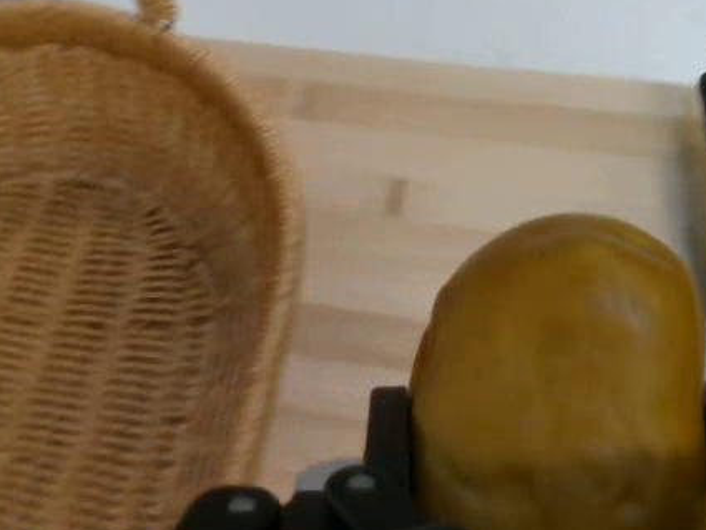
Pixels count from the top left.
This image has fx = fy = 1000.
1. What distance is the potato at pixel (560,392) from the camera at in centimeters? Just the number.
15.7
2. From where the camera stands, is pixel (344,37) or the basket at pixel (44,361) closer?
basket at pixel (44,361)
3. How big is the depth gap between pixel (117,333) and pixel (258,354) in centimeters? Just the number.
8.4
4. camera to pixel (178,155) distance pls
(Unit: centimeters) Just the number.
45.2
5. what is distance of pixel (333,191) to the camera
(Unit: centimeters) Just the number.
45.8
